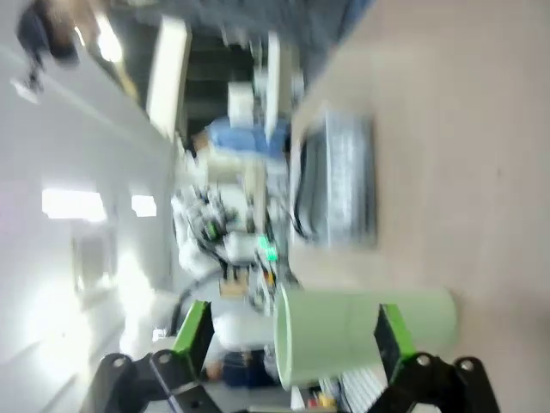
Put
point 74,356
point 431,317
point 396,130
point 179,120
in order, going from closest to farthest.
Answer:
point 431,317 → point 396,130 → point 74,356 → point 179,120

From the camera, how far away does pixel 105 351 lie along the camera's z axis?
2.908 meters

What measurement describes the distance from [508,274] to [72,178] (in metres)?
3.028

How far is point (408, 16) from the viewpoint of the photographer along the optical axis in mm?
307

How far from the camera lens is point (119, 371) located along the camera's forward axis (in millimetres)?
82

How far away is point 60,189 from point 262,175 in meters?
1.760

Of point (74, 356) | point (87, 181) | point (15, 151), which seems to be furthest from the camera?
point (87, 181)

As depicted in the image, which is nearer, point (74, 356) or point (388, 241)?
point (388, 241)

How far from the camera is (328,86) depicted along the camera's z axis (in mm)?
672

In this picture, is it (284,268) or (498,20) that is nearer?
(498,20)

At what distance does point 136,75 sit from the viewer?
5.036m

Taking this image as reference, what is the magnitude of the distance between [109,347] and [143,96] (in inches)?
171.73

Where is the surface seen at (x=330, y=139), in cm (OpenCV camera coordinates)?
(7.7, -10.5, 42.2)

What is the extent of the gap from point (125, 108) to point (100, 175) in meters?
1.027

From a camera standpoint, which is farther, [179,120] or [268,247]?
[179,120]

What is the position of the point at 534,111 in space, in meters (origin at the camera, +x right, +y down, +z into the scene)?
(0.182, -0.073, 0.154)

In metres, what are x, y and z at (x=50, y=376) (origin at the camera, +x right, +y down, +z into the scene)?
(-1.843, 1.318, 1.801)

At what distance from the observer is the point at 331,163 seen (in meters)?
0.419

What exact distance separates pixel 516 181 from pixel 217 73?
244.99 inches

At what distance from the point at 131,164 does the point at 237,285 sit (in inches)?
84.94

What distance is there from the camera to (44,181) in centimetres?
196.2

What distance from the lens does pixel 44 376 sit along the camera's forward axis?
1.724 m

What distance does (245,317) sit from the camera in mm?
916
